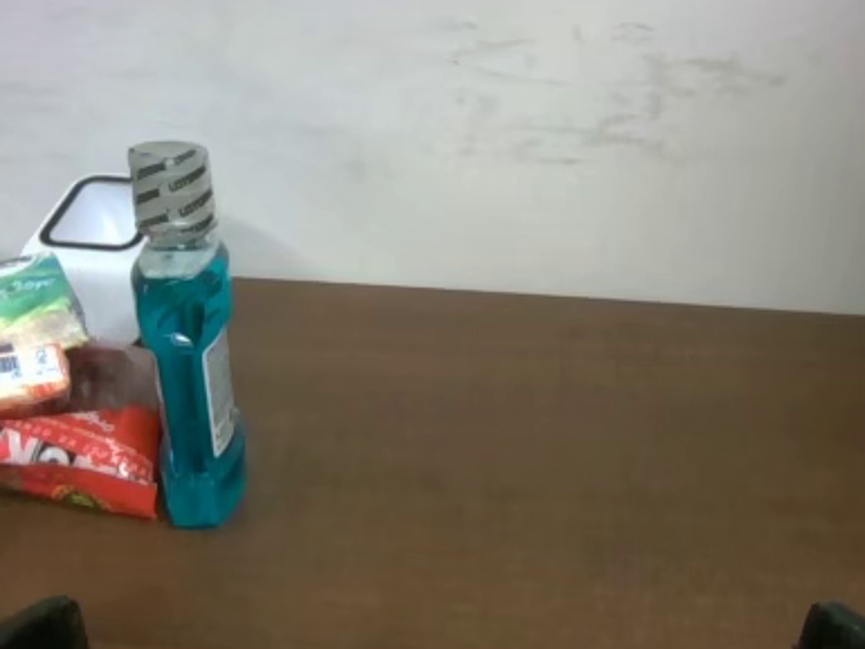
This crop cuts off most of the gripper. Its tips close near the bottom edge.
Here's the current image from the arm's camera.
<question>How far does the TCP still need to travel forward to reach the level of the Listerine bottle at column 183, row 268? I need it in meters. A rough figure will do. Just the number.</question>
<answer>0.22</answer>
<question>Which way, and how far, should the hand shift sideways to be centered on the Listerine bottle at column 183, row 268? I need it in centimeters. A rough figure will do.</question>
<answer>left: 11</answer>
